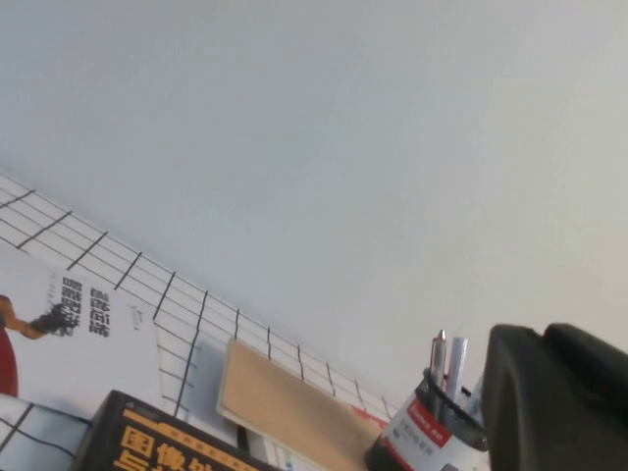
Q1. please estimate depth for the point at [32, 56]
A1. 65.8 centimeters

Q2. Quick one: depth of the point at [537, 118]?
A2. 71.5 centimeters

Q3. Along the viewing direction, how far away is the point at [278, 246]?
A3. 73.7 centimeters

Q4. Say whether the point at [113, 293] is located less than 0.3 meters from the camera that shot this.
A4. No

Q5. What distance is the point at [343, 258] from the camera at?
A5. 74.8 centimeters

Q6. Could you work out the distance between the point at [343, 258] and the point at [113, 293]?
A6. 28.7 centimeters

